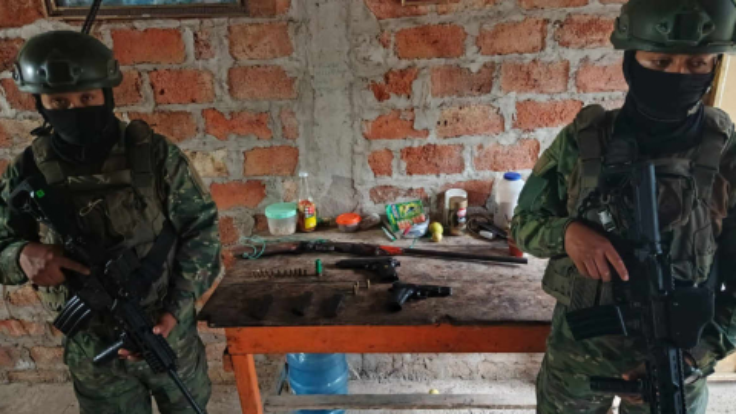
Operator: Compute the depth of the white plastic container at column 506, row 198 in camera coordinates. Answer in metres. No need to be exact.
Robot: 2.4 m
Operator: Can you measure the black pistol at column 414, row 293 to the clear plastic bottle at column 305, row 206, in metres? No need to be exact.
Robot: 0.7 m
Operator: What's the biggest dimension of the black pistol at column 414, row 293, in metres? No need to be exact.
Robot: 0.2 m
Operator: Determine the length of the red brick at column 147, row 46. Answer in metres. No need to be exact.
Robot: 0.3 m
